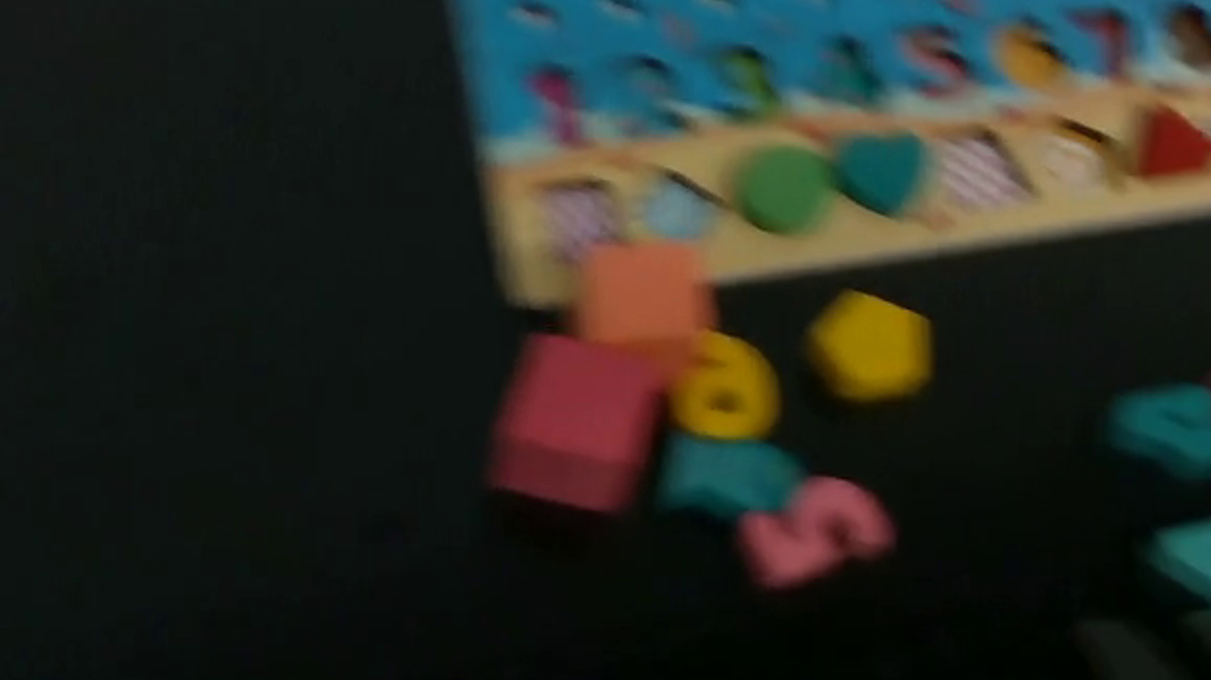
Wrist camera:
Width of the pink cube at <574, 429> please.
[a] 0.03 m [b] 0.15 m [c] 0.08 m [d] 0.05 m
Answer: d
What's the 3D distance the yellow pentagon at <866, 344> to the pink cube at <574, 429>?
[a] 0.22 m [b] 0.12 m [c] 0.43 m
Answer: b
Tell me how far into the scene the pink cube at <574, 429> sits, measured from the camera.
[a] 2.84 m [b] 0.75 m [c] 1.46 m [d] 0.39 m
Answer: d
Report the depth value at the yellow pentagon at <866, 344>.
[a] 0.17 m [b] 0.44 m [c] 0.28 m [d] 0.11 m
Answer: b
